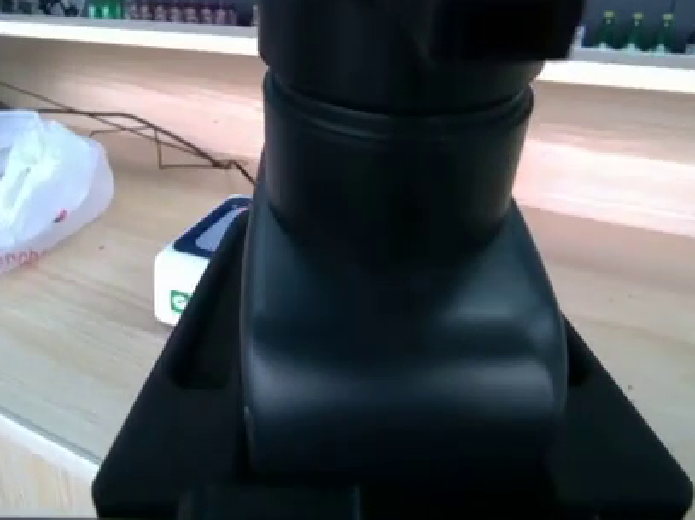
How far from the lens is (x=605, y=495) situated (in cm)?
6.8

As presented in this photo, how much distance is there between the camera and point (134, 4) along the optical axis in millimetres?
2272

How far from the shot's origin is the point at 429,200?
0.068m

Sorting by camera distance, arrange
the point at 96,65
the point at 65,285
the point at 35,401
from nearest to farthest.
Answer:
the point at 35,401, the point at 65,285, the point at 96,65

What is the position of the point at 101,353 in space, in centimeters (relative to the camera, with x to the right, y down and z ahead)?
(-17.3, 6.6, 39.3)

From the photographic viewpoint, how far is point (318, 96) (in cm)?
6.5

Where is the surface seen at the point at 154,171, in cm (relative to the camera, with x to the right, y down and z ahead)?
(-25.7, -11.8, 73.9)

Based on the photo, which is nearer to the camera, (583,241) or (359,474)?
(359,474)

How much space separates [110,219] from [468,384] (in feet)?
1.960

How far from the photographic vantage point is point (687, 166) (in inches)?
22.59

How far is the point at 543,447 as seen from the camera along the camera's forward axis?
0.069m

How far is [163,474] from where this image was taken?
6.7cm

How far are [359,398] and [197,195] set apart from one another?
0.635m

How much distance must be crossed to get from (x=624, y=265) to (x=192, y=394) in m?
0.536

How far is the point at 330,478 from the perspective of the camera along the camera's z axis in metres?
0.068

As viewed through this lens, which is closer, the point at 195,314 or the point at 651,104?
the point at 195,314

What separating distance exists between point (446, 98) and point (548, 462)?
0.046 metres

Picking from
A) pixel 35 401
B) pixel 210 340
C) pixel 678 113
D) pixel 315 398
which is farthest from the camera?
pixel 678 113

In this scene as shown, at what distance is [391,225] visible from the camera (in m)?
0.069

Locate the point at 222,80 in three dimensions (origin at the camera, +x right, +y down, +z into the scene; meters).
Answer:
(-0.173, -0.248, 0.769)

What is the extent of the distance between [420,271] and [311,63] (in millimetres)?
28

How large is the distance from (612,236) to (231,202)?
385 mm

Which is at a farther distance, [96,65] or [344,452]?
[96,65]
